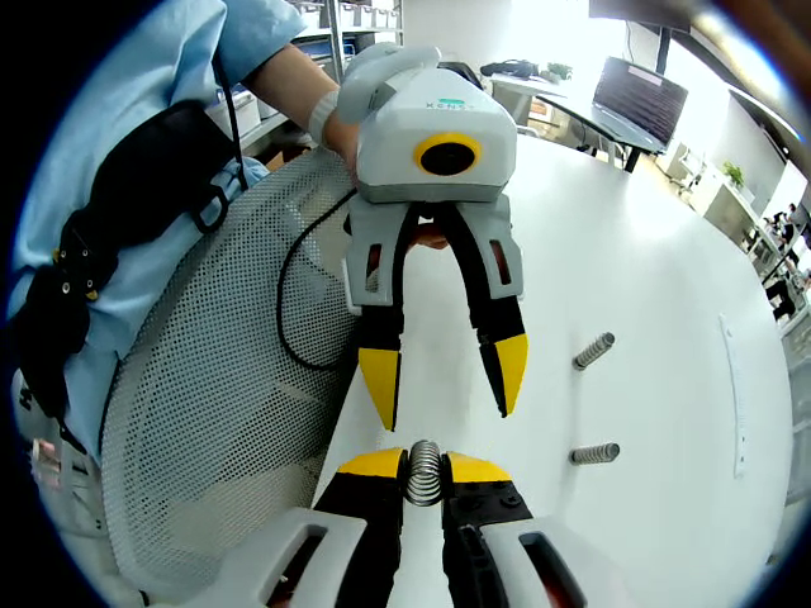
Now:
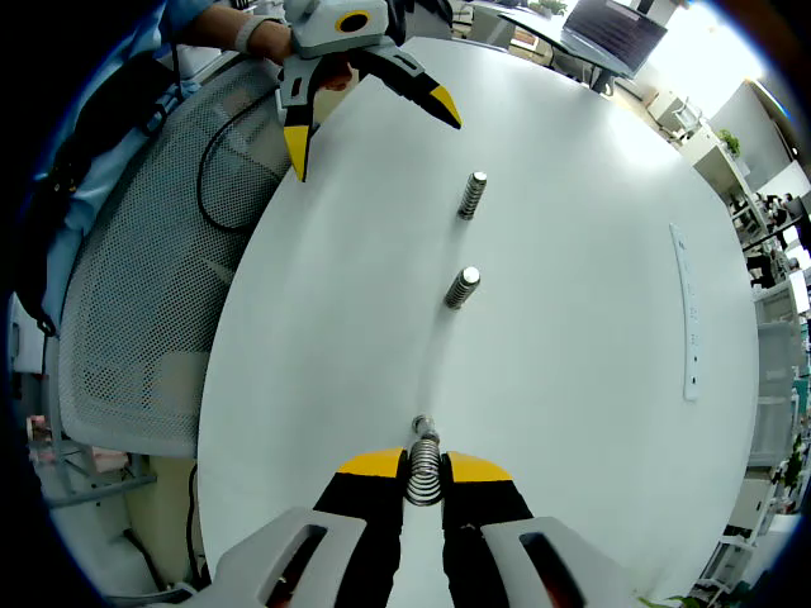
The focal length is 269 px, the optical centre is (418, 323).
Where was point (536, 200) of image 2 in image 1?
[630, 336]
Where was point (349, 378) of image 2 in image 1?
hidden
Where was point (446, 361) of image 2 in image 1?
[570, 512]
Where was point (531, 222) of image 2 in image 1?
[629, 362]
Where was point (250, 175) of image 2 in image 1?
[339, 301]
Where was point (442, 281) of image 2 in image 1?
[568, 441]
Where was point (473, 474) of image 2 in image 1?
on the gripper
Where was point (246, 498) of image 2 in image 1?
out of view
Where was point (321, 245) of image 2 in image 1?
[445, 407]
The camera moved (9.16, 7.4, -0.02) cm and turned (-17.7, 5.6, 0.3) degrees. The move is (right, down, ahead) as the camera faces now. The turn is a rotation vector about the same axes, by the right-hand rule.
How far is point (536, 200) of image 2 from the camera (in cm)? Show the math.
In image 1: (630, 336)
Lens distortion: too large to triangulate
Depth by eye: about 26.1 cm
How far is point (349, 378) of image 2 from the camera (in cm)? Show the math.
In image 1: hidden, so can't triangulate
Depth by eye: about 21.0 cm
